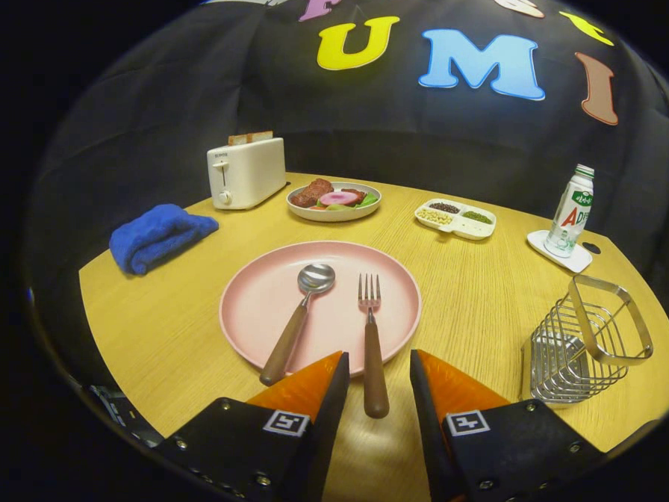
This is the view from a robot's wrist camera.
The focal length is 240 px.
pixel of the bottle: (570, 212)
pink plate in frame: yes
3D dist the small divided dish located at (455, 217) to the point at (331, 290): 33.6 cm
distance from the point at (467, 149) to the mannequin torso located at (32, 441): no mannequin torso visible
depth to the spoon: 20.8 cm
